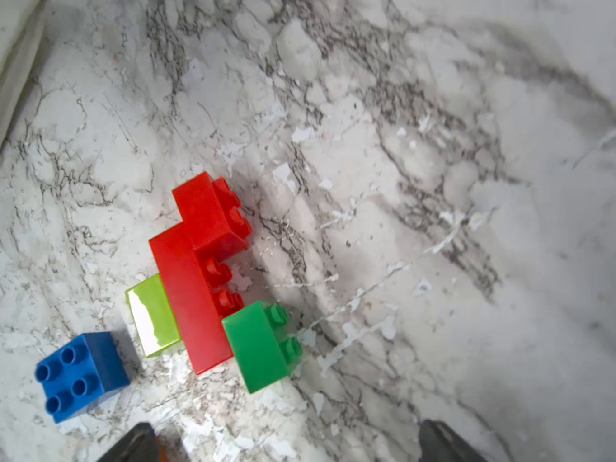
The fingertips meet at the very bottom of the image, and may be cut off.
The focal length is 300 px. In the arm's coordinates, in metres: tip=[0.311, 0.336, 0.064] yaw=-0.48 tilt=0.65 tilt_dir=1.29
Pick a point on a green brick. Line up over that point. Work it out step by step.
Green brick: pixel (265, 353)
Where the gripper would land: (299, 400)
Gap right in the picture ~ -0.011 m
Gap up in the picture ~ 0.024 m
Picture right, in the arm's axes = (cos(yaw), sin(yaw)) = (cos(-0.48), sin(-0.48)) = (0.887, -0.462)
Picture up, in the arm's axes = (-sin(yaw), cos(yaw)) = (0.462, 0.887)
Move = gap right * picture right + gap up * picture up = -0.011 * (0.887, -0.462) + 0.024 * (0.462, 0.887) = (0.001, 0.026) m
Goal = tip + move = (0.311, 0.336) + (0.001, 0.026) = (0.312, 0.362) m
Length of the move = sqrt(0.001**2 + 0.026**2) = 0.026 m
Lined up before the move (within 0.02 m)? 0.026 >= 0.02, so no
